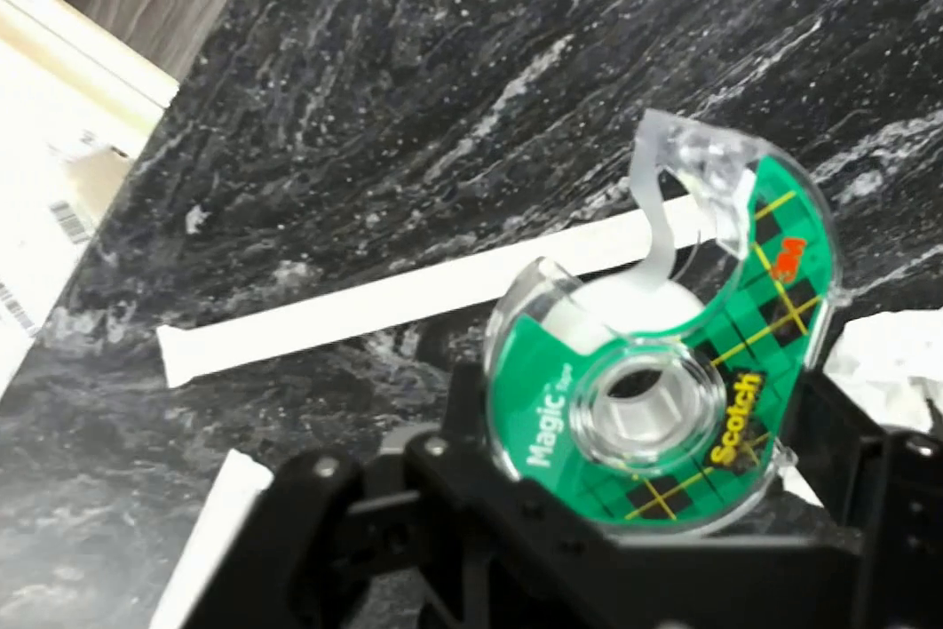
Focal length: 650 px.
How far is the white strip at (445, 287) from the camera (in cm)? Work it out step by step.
True span ≈ 19.6 cm
Opposite edges: (163, 357), (649, 238)
Apparent span = √((649 − 163)² + (357 − 238)²) = 500 px
Distance from the camera = focal length × true span / apparent span = 650 × 19.6 / 500 = 25.5 cm
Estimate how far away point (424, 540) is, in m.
0.117
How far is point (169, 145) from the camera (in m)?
0.229
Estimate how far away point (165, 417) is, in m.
0.274
